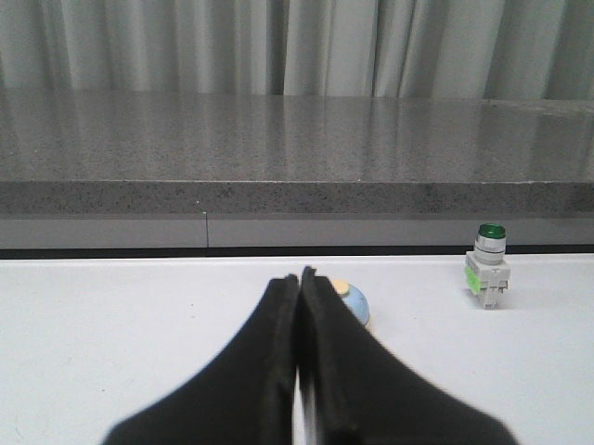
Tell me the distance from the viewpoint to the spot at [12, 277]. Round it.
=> 49 cm
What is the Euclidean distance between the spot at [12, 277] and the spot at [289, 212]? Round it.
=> 30 cm
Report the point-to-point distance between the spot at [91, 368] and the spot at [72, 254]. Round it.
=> 22 cm
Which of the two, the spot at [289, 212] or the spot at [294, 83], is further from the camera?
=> the spot at [294, 83]
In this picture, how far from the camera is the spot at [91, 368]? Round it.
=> 37 cm
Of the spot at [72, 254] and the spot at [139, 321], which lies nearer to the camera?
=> the spot at [139, 321]
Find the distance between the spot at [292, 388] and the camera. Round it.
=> 9 cm
